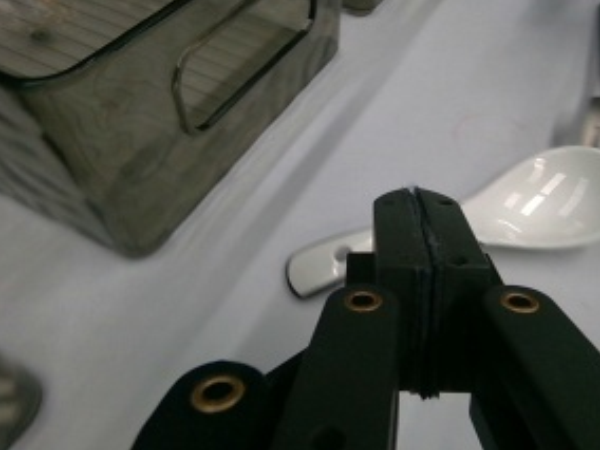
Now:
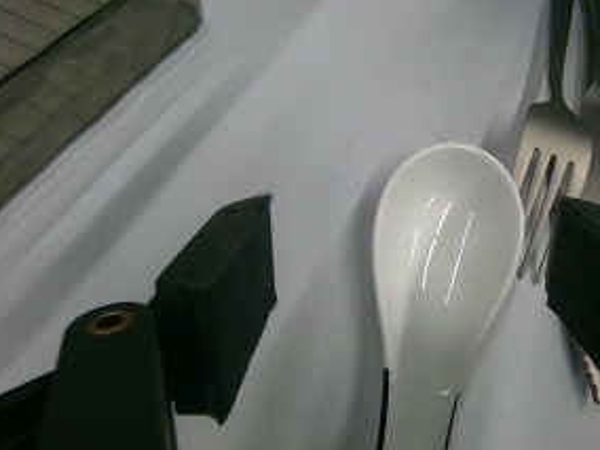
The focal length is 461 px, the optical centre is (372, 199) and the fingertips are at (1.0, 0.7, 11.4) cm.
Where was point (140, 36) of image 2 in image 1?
[308, 59]
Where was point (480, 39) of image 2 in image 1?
[544, 56]
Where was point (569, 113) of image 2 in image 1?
out of view
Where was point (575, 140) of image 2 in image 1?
out of view
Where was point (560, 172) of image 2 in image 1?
out of view
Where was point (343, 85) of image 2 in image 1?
[444, 91]
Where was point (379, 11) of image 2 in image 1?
[464, 39]
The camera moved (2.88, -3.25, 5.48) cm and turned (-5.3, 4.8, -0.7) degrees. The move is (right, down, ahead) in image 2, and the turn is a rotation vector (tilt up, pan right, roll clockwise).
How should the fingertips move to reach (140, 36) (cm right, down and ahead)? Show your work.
Match in image 1: (308, 59)
Lens distortion: small
Corrected for the turn = (308, 59) rotated by (5.3, -4.8, 0.7) degrees = (267, 7)
Parallax in x = 267 − 140 = 127 px
Pixels from centre = 267 − 372 = -105 px
Depth = (focal length × move right − pixels from centre × move ahead) ÷ parallax = (461 × 2.88 − (-105) × 5.48) ÷ 127 = (1327.68 − (-575.4)) ÷ 127 = 1903.08 ÷ 127 = 15.0 cm
Right of the camera = (x − centre x) × depth ÷ focal length = (140 − 372) × 15.0 ÷ 461 = -7.5 cm
Down from the camera = (y − centre y) × depth ÷ focal length = (36 − 199) × 15.0 ÷ 461 = -5.3 cm
From the fingertips = (right, down, depth) − fingertips = (-7.5, -5.3, 15.0) − (1.0, 0.7, 11.4) = (-8.5, -6.0, 3.6) cm
Between the fingers? no
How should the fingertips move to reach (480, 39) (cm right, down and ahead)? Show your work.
Match in image 1: (544, 56)
Lens distortion: small
Corrected for the turn = (544, 56) rotated by (5.3, -4.8, 0.7) degrees = (508, 14)
Parallax in x = 508 − 480 = 28 px
Pixels from centre = 508 − 372 = 136 px
Depth = (focal length × move right − pixels from centre × move ahead) ÷ parallax = (461 × 2.88 − 136 × 5.48) ÷ 28 = (1327.68 − 745.28) ÷ 28 = 582.4 ÷ 28 = 20.8 cm
Right of the camera = (x − centre x) × depth ÷ focal length = (480 − 372) × 20.8 ÷ 461 = 4.9 cm
Down from the camera = (y − centre y) × depth ÷ focal length = (39 − 199) × 20.8 ÷ 461 = -7.2 cm
From the fingertips = (right, down, depth) − fingertips = (4.9, -7.2, 20.8) − (1.0, 0.7, 11.4) = (3.9, -7.9, 9.4) cm
Between the fingers? no
